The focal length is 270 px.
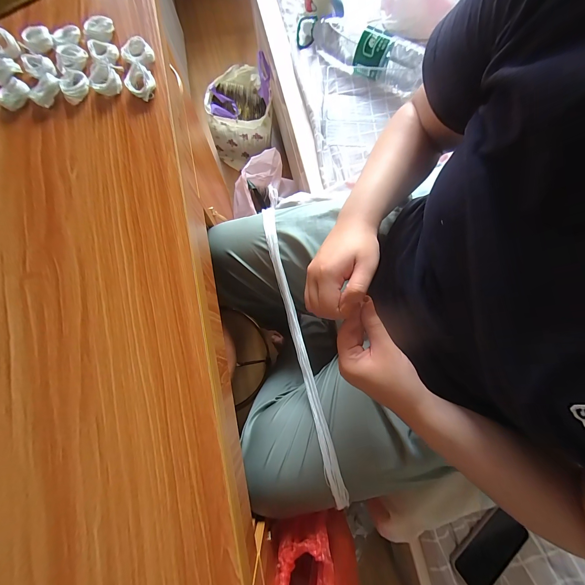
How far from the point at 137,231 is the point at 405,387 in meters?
0.30

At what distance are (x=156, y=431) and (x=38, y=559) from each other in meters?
0.12

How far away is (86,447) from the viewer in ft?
0.69

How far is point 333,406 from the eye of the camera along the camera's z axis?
0.43 metres

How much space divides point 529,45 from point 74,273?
37.9 centimetres

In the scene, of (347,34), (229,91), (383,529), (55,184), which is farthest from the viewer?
(229,91)

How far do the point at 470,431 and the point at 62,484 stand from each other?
364mm

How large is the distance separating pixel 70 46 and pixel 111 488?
419mm

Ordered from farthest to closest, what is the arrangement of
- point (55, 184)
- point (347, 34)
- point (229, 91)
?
point (229, 91) → point (347, 34) → point (55, 184)

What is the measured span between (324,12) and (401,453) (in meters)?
0.97

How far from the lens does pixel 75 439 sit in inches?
8.41

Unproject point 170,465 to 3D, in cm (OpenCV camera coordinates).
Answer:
(-9.4, 13.3, 20.9)

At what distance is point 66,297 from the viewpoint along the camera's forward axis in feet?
0.77

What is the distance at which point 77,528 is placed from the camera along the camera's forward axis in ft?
0.66

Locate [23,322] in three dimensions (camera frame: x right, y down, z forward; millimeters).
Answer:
(-229, 26, 231)

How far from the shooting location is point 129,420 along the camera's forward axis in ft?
0.71

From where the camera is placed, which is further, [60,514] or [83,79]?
[83,79]

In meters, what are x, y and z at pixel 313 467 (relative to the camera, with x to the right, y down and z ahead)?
(0.031, 0.252, 0.392)

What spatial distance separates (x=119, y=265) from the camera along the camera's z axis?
243 millimetres

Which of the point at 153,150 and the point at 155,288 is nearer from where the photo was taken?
the point at 155,288

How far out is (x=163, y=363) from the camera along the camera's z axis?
0.22 m

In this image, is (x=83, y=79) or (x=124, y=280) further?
(x=83, y=79)

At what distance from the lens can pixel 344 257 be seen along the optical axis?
0.28m
